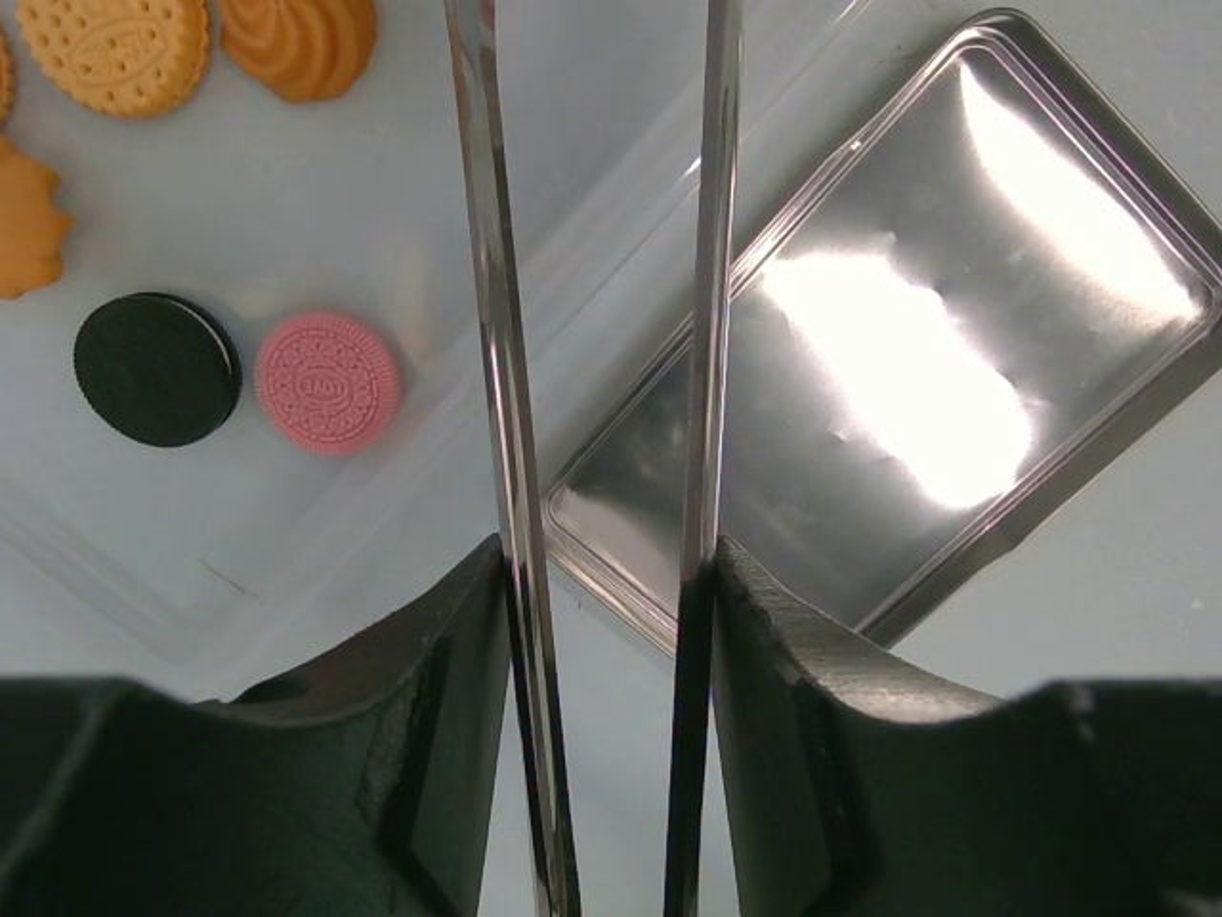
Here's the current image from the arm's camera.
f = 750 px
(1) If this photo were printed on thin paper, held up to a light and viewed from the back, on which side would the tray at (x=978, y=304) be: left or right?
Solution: Left.
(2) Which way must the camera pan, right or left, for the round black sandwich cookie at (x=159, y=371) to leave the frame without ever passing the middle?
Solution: Right.
